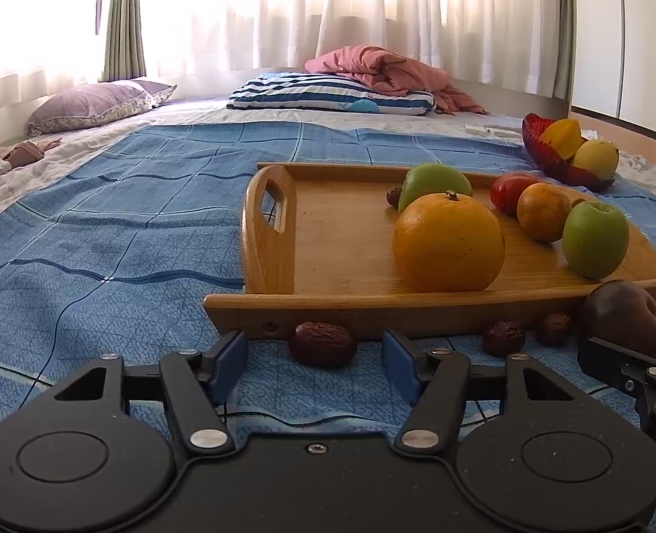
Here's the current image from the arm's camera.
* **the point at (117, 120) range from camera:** 105.8 cm.
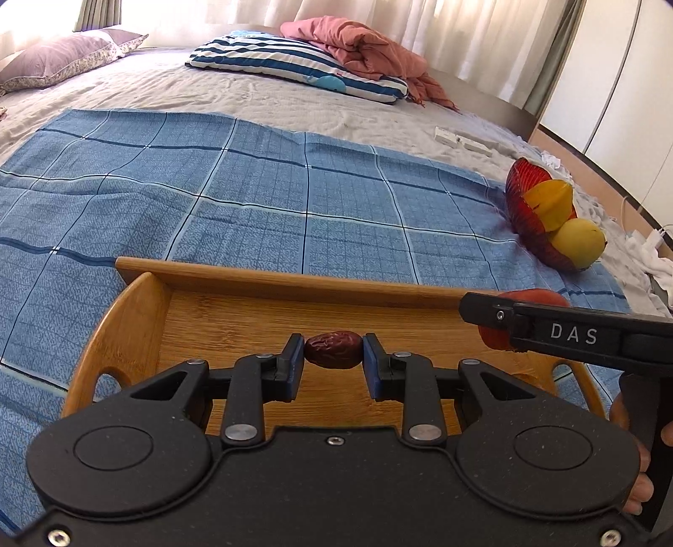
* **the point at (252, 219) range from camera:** 27.9 cm.
